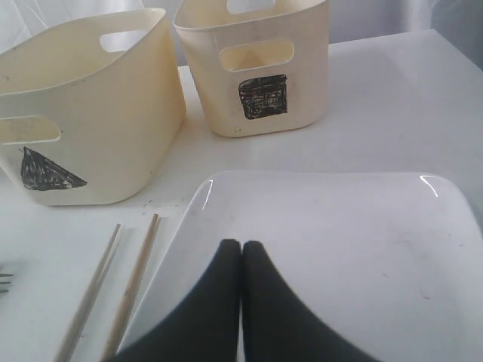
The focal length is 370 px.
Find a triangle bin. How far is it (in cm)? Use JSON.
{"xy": [99, 129], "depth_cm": 35.6}
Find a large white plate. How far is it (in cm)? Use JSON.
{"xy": [339, 226], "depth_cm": 32.6}
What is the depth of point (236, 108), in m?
0.442
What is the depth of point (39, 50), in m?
0.501
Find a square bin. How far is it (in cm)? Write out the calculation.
Pixel: (265, 68)
Edge pixels: (189, 68), (327, 68)
Span in the image = 327 - 189 = 138 px
Physical span ≈ 15.7 cm
Distance = focal length × physical span / span in the image = 370 × 15.7 / 138 = 42.1 cm
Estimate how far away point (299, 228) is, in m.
0.333
